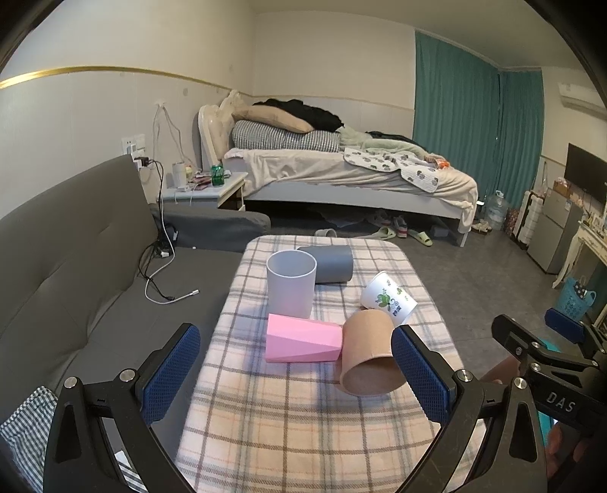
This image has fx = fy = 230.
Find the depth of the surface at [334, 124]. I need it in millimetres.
Roughly 1620 mm
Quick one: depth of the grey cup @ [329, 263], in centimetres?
Roughly 41.3 cm
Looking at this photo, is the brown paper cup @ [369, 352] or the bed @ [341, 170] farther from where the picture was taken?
The bed
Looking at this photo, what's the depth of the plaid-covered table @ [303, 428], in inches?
Roughly 8.6 in
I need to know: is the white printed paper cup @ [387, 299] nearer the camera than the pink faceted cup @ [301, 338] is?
No
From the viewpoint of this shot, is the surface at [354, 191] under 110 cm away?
No
